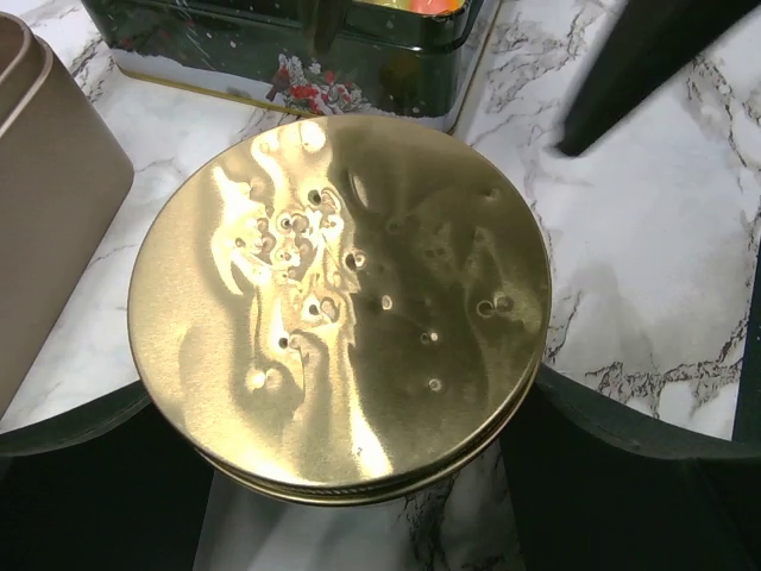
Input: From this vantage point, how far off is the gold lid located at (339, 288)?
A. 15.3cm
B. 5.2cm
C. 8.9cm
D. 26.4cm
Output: C. 8.9cm
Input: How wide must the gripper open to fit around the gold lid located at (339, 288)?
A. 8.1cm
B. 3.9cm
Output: A. 8.1cm
